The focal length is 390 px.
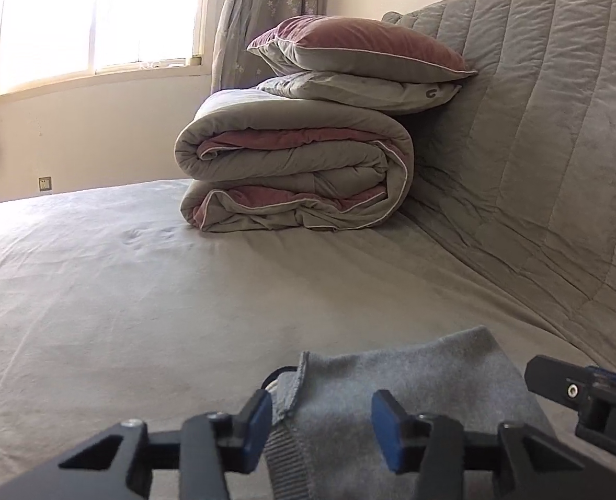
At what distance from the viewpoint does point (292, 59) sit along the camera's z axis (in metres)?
0.855

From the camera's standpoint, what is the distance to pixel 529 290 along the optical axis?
0.544 m

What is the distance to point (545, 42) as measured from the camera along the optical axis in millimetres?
591

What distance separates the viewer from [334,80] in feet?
2.478

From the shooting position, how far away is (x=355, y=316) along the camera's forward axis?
0.518m

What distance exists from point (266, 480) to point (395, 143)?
2.379ft

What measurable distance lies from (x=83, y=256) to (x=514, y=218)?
2.674 ft

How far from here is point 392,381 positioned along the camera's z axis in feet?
0.932

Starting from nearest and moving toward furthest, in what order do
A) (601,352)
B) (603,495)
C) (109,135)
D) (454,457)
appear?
(603,495) < (454,457) < (601,352) < (109,135)

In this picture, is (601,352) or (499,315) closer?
(601,352)

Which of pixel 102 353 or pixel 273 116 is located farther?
pixel 273 116

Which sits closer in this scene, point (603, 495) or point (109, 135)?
point (603, 495)

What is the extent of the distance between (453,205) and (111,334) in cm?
68.7

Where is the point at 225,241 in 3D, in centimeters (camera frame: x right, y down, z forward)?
(-16.0, -1.8, 74.9)

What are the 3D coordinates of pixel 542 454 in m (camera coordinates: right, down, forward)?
(0.059, 0.049, 0.075)

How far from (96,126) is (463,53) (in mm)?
1983

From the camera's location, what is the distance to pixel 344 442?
0.239 meters

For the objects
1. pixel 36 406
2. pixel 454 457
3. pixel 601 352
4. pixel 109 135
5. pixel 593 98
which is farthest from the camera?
pixel 109 135

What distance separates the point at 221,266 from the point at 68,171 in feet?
6.346

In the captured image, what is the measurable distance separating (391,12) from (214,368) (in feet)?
4.240

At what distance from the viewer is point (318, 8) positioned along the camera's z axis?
200.1 centimetres

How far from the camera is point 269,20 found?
1986mm

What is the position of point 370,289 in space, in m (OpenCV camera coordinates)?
(0.096, 0.059, 0.592)
